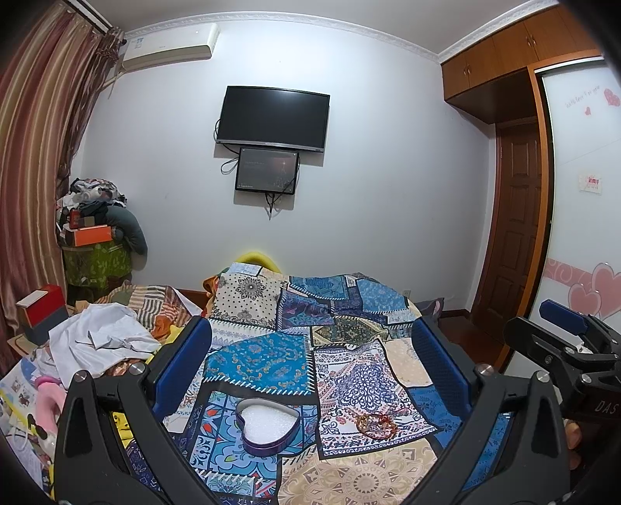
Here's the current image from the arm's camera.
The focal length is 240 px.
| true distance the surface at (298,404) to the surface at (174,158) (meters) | 1.7 |
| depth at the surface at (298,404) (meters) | 0.4 |
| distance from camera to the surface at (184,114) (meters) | 1.4 |
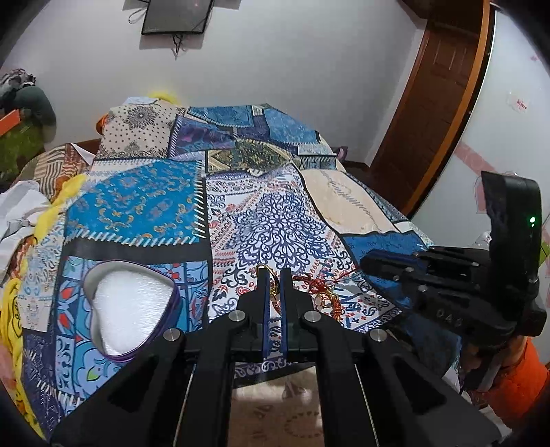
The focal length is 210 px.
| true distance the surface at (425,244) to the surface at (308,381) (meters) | 0.3 |
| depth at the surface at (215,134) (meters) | 0.6 |
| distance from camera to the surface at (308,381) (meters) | 0.1 |
